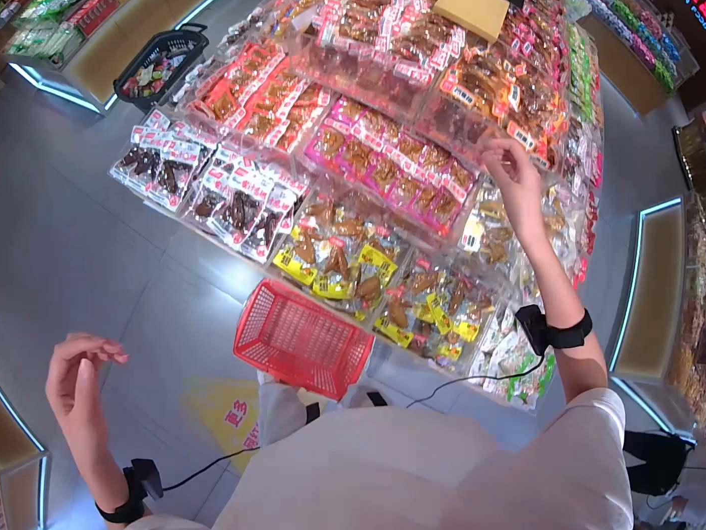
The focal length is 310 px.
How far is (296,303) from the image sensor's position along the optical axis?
4.573 feet

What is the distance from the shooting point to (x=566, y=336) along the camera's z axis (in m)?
0.299

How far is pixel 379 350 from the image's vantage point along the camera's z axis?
1393 mm

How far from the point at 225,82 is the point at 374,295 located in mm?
619

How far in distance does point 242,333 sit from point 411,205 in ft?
2.679

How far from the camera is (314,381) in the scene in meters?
1.164

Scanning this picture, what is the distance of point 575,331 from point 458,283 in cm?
43.1

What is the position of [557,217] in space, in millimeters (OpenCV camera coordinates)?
(505, -116, 633)

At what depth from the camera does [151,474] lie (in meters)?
0.244

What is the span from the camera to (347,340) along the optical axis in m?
1.378

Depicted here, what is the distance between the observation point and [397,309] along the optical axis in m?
0.688

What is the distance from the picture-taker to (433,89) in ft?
1.549

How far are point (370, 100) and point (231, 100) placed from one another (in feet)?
0.995

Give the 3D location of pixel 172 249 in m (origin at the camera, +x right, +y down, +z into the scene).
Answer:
(-0.862, -0.079, 1.304)

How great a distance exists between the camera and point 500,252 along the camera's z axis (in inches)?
23.66

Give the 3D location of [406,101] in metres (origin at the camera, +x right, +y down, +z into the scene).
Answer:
(0.108, -0.307, 0.523)

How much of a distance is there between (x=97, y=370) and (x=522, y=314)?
0.485m
